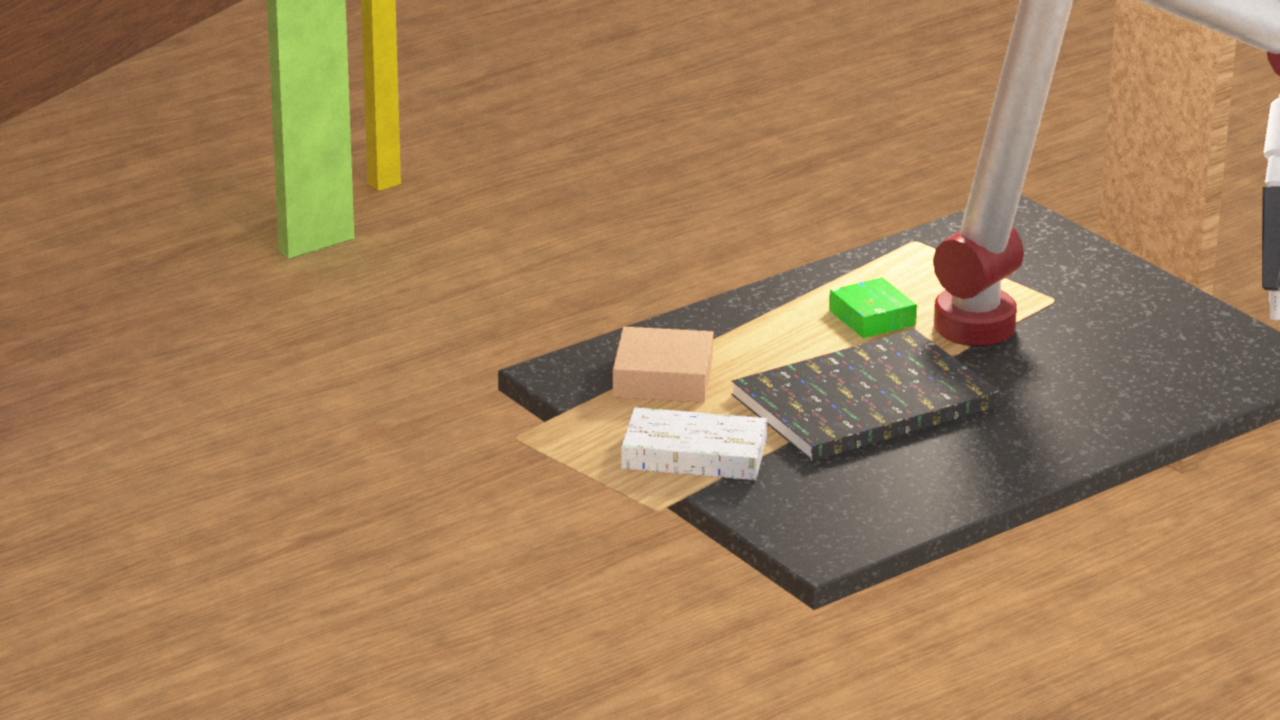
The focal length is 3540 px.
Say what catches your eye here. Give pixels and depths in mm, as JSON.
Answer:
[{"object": "book", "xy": [864, 394], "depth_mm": 3828}]

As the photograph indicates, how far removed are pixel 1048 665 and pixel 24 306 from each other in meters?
1.853

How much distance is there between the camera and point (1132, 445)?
12.381 ft

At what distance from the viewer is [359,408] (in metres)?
5.408

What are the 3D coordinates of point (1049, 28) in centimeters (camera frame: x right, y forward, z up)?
(43.4, 375.0, 35.1)

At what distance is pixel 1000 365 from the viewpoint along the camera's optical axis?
12.885ft

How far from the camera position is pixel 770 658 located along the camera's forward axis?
4810 mm

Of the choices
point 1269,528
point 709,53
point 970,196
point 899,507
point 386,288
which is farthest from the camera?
point 709,53

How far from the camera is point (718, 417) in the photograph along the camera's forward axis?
3.762 m

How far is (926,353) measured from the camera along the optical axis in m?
3.910

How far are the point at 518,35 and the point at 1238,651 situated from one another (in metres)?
2.333

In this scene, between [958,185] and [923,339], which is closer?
[923,339]

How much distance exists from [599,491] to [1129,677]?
0.866 meters

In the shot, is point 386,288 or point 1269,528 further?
point 386,288

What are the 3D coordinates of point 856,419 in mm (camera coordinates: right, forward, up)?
(231, 3780, -64)

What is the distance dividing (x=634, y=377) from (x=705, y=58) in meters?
2.793

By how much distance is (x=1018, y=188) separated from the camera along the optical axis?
12.729 ft

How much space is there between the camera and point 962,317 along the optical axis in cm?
394.9
